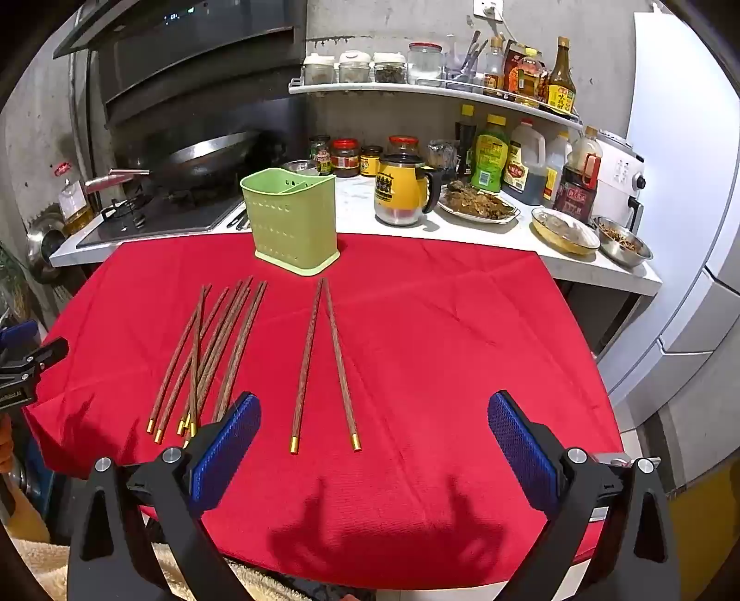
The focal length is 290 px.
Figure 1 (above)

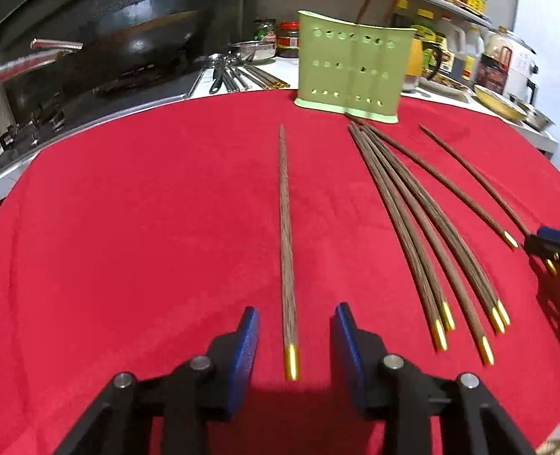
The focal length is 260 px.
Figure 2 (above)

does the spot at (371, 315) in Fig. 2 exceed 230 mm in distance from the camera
No
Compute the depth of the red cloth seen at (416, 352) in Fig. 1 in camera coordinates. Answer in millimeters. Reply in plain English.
Seen from the camera, the red cloth seen at (416, 352) in Fig. 1 lies at a depth of 319 mm.
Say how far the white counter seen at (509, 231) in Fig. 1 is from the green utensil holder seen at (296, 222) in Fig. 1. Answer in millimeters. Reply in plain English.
The straight-line distance between the white counter seen at (509, 231) in Fig. 1 and the green utensil holder seen at (296, 222) in Fig. 1 is 456 mm.
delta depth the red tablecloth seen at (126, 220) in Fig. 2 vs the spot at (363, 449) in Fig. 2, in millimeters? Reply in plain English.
From the camera, the red tablecloth seen at (126, 220) in Fig. 2 is more distant than the spot at (363, 449) in Fig. 2 by 101 mm.
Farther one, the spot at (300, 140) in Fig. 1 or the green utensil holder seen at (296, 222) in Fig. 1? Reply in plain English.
Of the pair the spot at (300, 140) in Fig. 1 and the green utensil holder seen at (296, 222) in Fig. 1, the one farther out is the spot at (300, 140) in Fig. 1.
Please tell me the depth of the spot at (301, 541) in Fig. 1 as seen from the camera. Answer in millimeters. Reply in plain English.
Measured from the camera, the spot at (301, 541) in Fig. 1 is 174 mm away.
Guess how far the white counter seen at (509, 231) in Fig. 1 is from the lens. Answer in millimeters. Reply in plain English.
From where the picture was taken, the white counter seen at (509, 231) in Fig. 1 is about 561 mm away.
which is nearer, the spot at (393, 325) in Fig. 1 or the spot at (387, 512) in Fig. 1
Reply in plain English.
Between the spot at (393, 325) in Fig. 1 and the spot at (387, 512) in Fig. 1, the one more in the foreground is the spot at (387, 512) in Fig. 1.
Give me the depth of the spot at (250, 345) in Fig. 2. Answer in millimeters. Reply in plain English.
Relative to the camera, the spot at (250, 345) in Fig. 2 sits at a depth of 99 mm.
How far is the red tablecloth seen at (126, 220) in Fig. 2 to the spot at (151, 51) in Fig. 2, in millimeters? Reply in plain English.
A straight line from the red tablecloth seen at (126, 220) in Fig. 2 to the spot at (151, 51) in Fig. 2 would be 435 mm long.
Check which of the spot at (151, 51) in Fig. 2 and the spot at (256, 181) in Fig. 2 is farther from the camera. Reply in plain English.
Of the spot at (151, 51) in Fig. 2 and the spot at (256, 181) in Fig. 2, the one sitting further away is the spot at (151, 51) in Fig. 2.
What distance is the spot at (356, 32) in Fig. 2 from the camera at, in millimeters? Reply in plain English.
The distance from the camera to the spot at (356, 32) in Fig. 2 is 232 mm.
